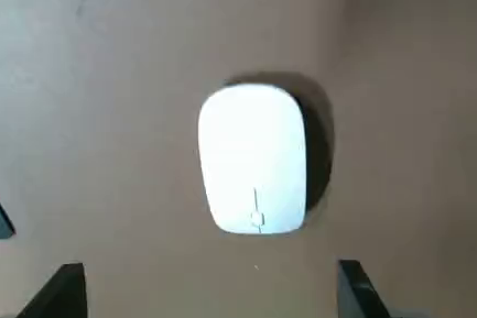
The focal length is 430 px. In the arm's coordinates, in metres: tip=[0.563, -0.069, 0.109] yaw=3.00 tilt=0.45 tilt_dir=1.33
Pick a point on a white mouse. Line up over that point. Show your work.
White mouse: pixel (250, 124)
Going straight down, the gripper lands at: (231, 124)
Offset right in the image ≈ 0.010 m
Offset up in the image ≈ 0.000 m
Image right, in the arm's axes = (cos(yaw), sin(yaw)) = (cos(3.00), sin(3.00)) = (-0.990, 0.141)
Image up, in the arm's axes = (-sin(yaw), cos(yaw)) = (-0.141, -0.990)
Move = offset right * image right + offset up * image up = 0.010 * (-0.990, 0.141) + 0.000 * (-0.141, -0.990) = (-0.010, 0.001) m
Target = tip + move = (0.563, -0.069) + (-0.010, 0.001) = (0.553, -0.068) m
Distance to move = sqrt((-0.010)^2 + 0.001^2) = 0.010 m
Already lined up (within 0.02 m)? 0.010 < 0.02, so yes
